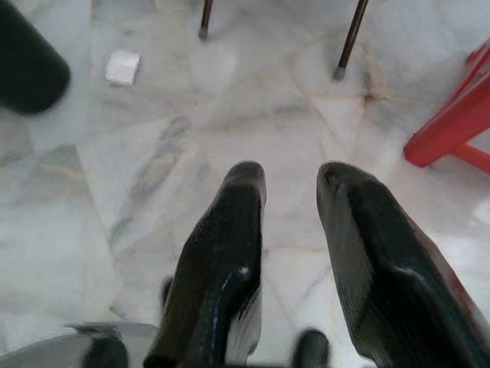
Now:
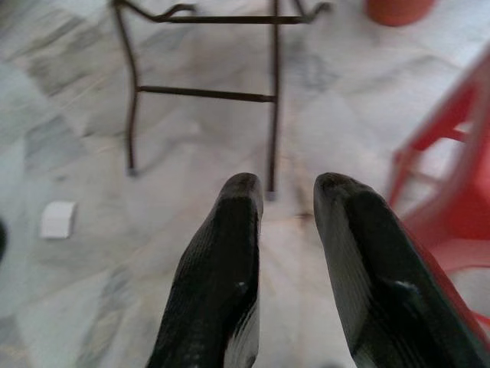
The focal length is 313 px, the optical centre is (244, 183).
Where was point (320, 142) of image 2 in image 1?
[395, 35]
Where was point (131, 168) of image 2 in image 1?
[204, 30]
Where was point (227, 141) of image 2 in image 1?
[302, 20]
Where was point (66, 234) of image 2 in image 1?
[130, 82]
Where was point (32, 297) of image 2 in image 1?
[92, 132]
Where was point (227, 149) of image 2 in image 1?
[301, 27]
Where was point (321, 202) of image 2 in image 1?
on the gripper
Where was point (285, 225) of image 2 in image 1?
[348, 103]
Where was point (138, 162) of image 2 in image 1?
[209, 27]
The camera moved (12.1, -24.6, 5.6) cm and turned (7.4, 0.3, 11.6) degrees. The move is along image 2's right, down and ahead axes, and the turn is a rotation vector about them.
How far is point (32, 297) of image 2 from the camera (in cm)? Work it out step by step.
Same point in image 1: (92, 132)
Lens distortion: small
With the camera's turn undone = (92, 132) rotated by (-7.4, -0.3, -11.6) degrees = (88, 204)
Disparity in y = 204 - 297 = -93 px
Pixels from centre = 204 - 183 = 21 px
Depth = (focal length * move down - pixels from centre * move ahead) / disparity = (313 * (-24.6) - 21 * 5.6) / (-93) = (-7699.8 - 117.6) / (-93) = -7817.4 / (-93) = 84.1 cm
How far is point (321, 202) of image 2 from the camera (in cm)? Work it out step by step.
Same point in image 1: it moves with the camera, so can't triangulate
Estimated depth: about 9.0 cm
